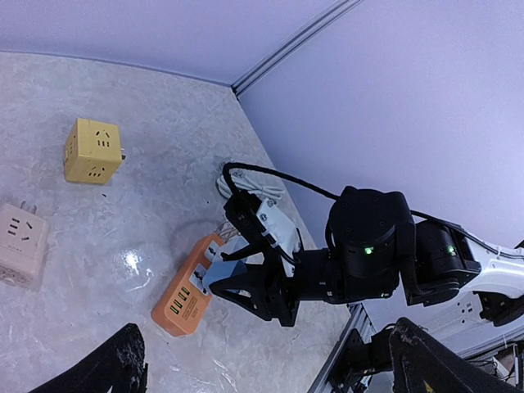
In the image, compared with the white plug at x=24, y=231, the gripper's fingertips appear lower.
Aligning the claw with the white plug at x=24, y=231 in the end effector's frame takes 8.4 inches left and 1.0 inches down.
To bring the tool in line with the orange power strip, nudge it left.
